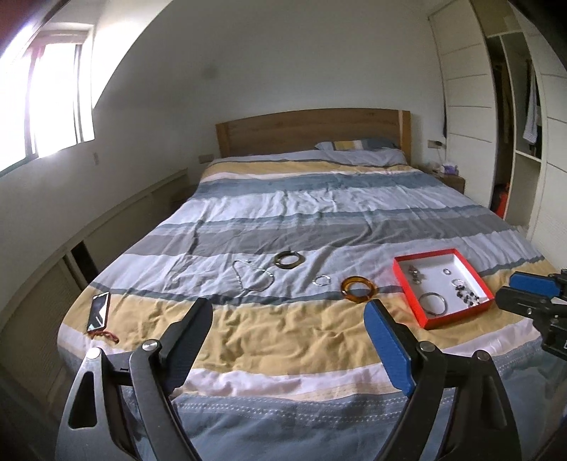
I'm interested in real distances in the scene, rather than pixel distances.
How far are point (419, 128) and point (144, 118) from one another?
100.42 inches

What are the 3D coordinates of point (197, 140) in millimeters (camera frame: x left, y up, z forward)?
(929, 1027, 1932)

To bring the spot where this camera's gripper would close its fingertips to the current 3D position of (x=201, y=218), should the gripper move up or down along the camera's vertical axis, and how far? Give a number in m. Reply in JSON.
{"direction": "up", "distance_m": 0.138}

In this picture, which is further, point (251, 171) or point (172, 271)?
point (251, 171)

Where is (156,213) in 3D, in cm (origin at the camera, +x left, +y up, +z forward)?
(114.3, 24.0, 164.4)

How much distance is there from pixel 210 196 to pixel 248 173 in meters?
0.42

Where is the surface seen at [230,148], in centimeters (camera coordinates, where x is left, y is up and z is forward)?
(55.3, 89.1, 192.4)

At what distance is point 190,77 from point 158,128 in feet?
2.12

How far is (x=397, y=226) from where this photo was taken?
0.69 metres

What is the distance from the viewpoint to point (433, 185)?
3.471 feet

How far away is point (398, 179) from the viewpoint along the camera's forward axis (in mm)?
1199

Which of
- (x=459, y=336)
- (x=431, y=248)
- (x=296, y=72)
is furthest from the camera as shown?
(x=296, y=72)

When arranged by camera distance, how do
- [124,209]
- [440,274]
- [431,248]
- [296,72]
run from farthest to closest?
[296,72] > [124,209] > [431,248] > [440,274]

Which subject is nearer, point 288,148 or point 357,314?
point 357,314

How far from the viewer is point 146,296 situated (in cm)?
49.1

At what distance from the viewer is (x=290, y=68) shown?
1541 millimetres

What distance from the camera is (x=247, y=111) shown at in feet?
5.82

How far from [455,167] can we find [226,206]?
6.924 ft

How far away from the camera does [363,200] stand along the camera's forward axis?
93.6 centimetres

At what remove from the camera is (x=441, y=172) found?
1.68 metres

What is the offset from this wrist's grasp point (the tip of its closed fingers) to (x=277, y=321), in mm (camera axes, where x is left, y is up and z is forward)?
(21, -123, 279)

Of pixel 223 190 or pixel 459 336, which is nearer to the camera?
pixel 459 336

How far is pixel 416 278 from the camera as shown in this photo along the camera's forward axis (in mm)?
466

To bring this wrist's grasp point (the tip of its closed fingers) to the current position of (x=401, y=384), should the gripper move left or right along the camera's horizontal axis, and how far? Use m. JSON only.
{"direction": "right", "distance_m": 0.044}

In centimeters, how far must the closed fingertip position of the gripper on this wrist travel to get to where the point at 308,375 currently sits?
25.0

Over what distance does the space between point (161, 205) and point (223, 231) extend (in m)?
1.33

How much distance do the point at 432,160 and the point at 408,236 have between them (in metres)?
1.84
